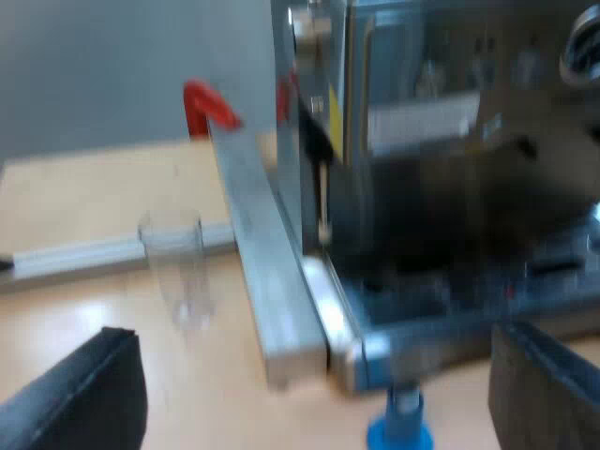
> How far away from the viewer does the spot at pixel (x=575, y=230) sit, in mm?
547 millimetres.
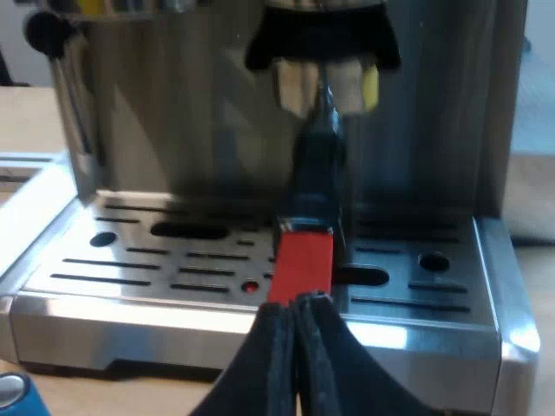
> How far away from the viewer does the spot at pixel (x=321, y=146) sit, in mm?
244 millimetres.
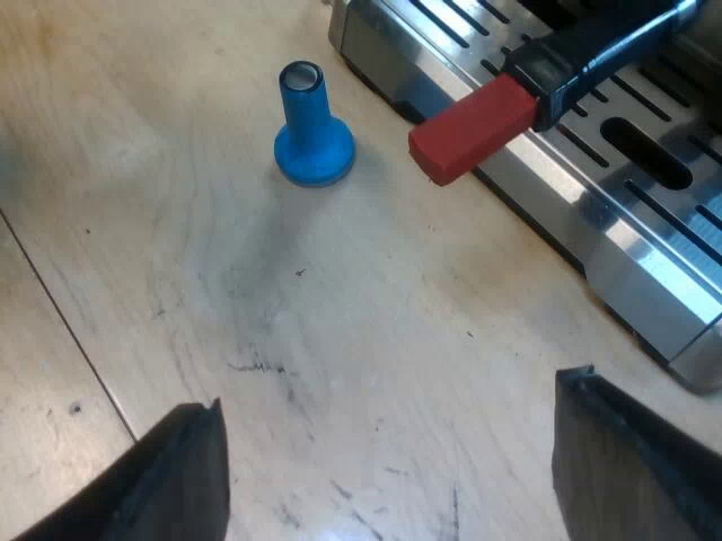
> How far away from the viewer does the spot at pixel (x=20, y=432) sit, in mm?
370 millimetres.
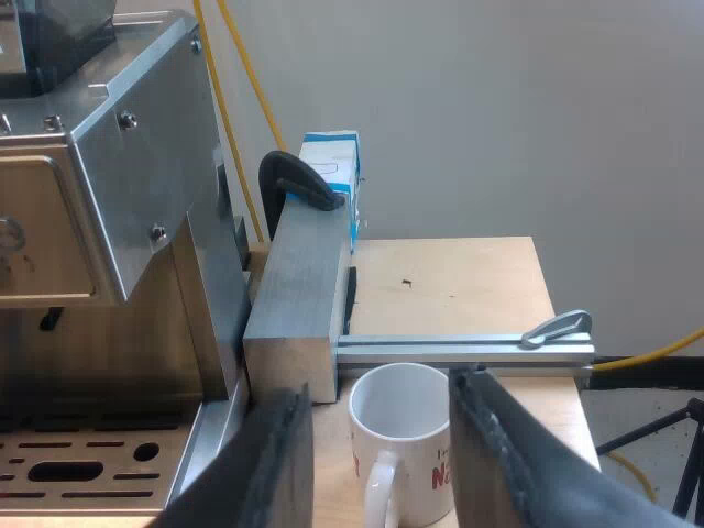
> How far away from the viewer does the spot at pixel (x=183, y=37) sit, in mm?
474 millimetres.
